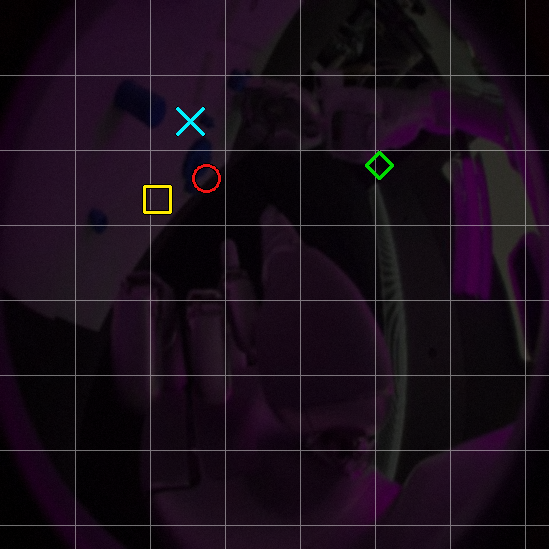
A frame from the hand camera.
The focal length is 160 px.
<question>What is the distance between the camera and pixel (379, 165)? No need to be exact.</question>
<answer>2.05 metres.</answer>
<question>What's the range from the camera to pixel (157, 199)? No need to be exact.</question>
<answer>0.17 metres.</answer>
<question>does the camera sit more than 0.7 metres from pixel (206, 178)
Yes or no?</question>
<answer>No.</answer>
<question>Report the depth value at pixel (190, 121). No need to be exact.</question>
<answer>0.14 metres.</answer>
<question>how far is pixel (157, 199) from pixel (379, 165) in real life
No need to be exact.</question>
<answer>3.13 metres.</answer>
